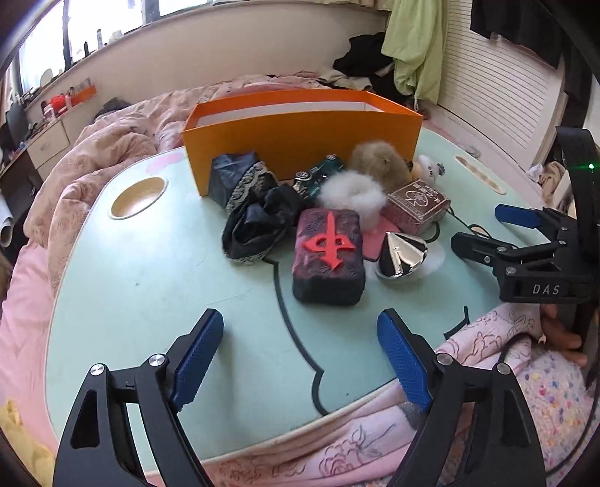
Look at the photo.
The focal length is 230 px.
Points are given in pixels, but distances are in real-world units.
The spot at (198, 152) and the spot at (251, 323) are 141 mm apart.
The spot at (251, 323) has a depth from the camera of 121 mm.
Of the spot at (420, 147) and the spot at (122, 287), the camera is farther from the spot at (420, 147).
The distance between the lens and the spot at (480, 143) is 652 mm.
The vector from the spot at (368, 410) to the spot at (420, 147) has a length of 344 mm.
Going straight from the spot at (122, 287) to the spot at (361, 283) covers 165 mm.
